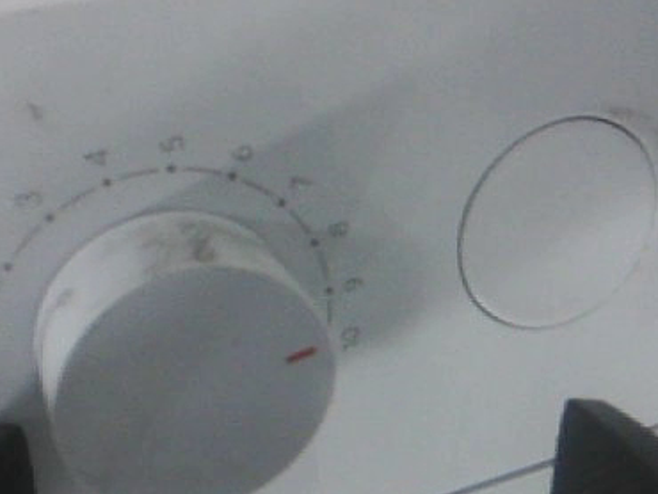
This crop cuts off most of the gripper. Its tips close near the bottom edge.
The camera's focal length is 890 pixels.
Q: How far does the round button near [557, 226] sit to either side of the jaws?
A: Seen from the wrist camera, the round button near [557, 226] is offset from the fingertips by 1.7 in right.
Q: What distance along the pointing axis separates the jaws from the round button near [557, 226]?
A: Projected onto the approach axis, the distance from the fingertips to the round button near [557, 226] comes to 0.9 in.
